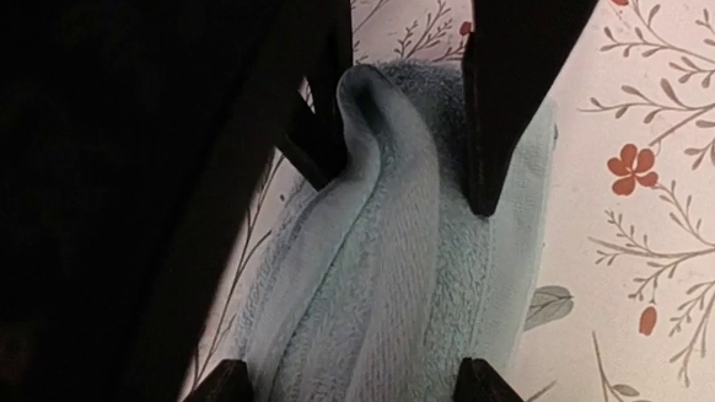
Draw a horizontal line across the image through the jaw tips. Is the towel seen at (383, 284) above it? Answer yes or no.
yes
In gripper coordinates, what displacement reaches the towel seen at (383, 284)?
7 millimetres to the right, 22 millimetres up, 9 millimetres forward
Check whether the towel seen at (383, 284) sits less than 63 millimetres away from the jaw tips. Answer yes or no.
yes
